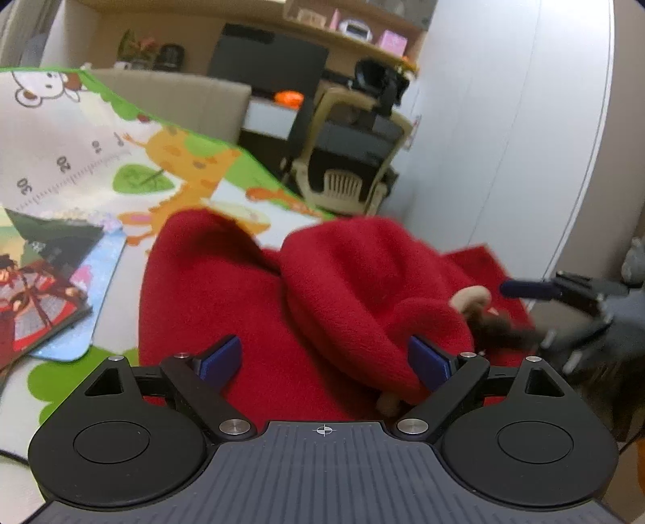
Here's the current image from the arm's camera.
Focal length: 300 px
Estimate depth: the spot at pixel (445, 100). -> about 128.6 centimeters
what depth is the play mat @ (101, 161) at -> about 45.2 centimeters
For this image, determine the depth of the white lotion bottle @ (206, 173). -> not in frame
